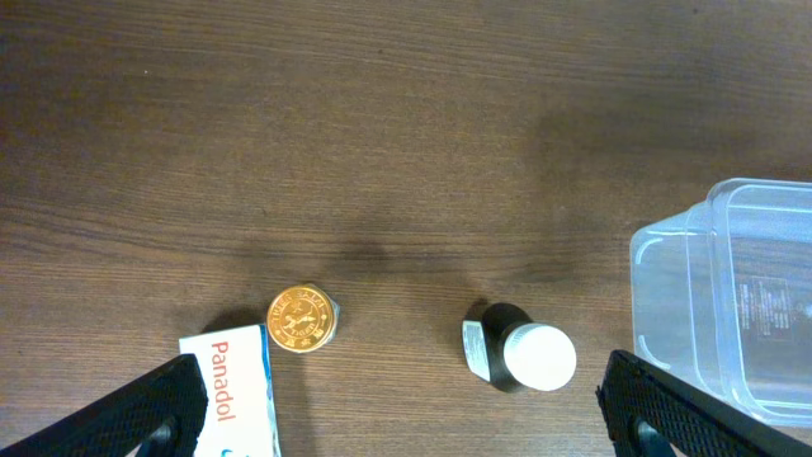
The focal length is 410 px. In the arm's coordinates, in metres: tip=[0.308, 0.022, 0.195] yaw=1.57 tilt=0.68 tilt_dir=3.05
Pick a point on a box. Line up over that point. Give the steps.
Box: pixel (237, 433)
Where the gripper would land: (384, 340)
Gap right in the image ~ -0.088 m
Gap up in the image ~ -0.054 m
Image right, in the arm's axes = (cos(yaw), sin(yaw)) = (cos(1.57), sin(1.57)) = (0.001, 1.000)
Image up, in the arm's axes = (-sin(yaw), cos(yaw)) = (-1.000, 0.001)
Move = gap right * image right + gap up * image up = -0.088 * (0.001, 1.000) + (-0.054) * (-1.000, 0.001) = (0.054, -0.088) m
Goal = tip + move = (0.308, 0.022) + (0.054, -0.088) = (0.362, -0.066) m
Distance to move = sqrt(0.054**2 + (-0.088)**2) = 0.103 m
Lined up to begin with (within 0.02 m)? 0.103 >= 0.02, so no
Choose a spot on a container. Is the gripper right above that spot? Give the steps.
Container: pixel (723, 255)
Where the gripper would land: (384, 340)
Gap right in the image ~ 0.183 m
Gap up in the image ~ 0.049 m
Image right, in the arm's axes = (cos(yaw), sin(yaw)) = (cos(1.57), sin(1.57)) = (0.001, 1.000)
Image up, in the arm's axes = (-sin(yaw), cos(yaw)) = (-1.000, 0.001)
Move = gap right * image right + gap up * image up = 0.183 * (0.001, 1.000) + 0.049 * (-1.000, 0.001) = (-0.049, 0.183) m
Goal = tip + move = (0.308, 0.022) + (-0.049, 0.183) = (0.259, 0.205) m
Distance to move = sqrt((-0.049)**2 + 0.183**2) = 0.189 m
Lined up (within 0.02 m)? 0.189 >= 0.02, so no
